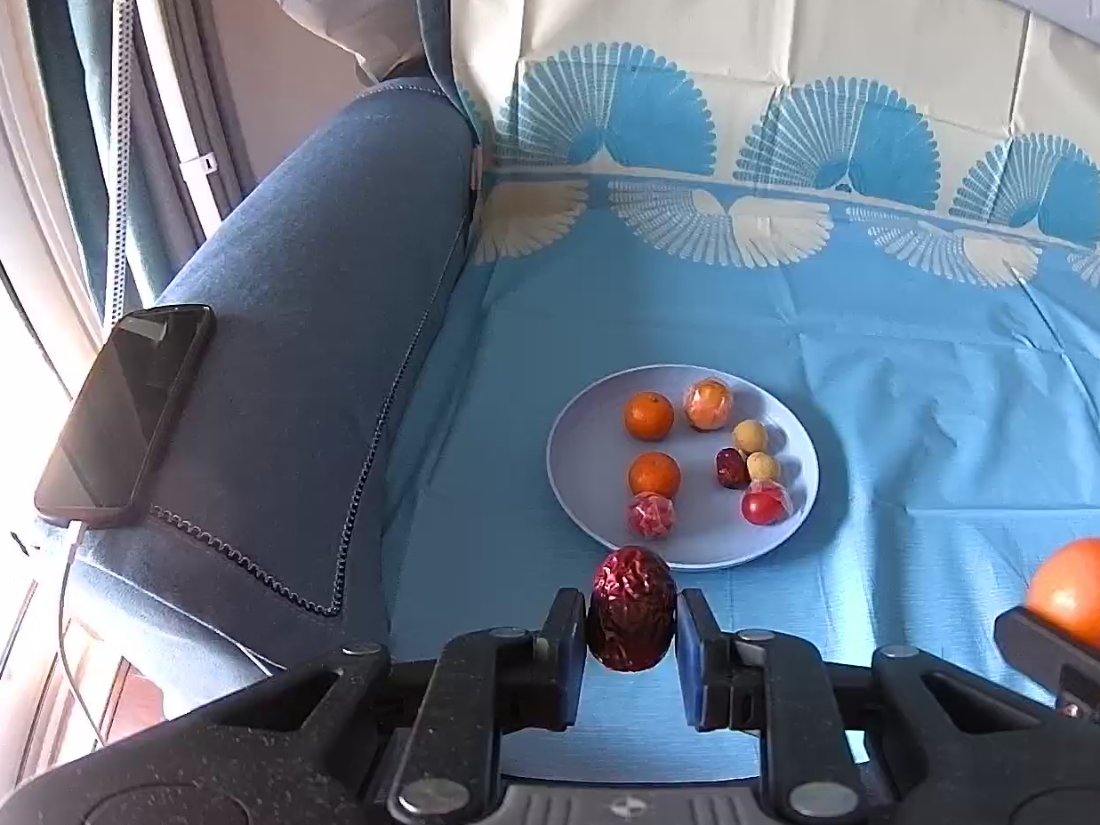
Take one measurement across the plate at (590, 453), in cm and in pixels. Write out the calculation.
Physical size ≈ 19.0 cm
Edges: (553, 424), (811, 505)
Size in the image = √((811 - 553)² + (505 - 424)²) = 270 px
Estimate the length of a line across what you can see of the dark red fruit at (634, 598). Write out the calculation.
Physical size ≈ 2.8 cm
Edges: (624, 670), (642, 548)
Size in the image = √((642 - 624)² + (670 - 548)²) = 123 px
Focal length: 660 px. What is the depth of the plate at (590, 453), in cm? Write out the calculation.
Depth = focal length · physical size / size in the image = 660 · 19.0 / 270 = 46.4 cm
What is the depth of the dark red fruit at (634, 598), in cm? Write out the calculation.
Depth = focal length · physical size / size in the image = 660 · 2.8 / 123 = 15.0 cm
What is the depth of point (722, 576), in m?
0.418
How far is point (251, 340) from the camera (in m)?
0.345
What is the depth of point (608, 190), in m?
0.726
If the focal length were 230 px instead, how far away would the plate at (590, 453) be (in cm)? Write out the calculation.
Depth = focal length · physical size / size in the image = 230 · 19.0 / 270 = 16.2 cm
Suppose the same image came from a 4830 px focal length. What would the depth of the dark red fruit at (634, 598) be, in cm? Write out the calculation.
Depth = focal length · physical size / size in the image = 4830 · 2.8 / 123 = 110.0 cm
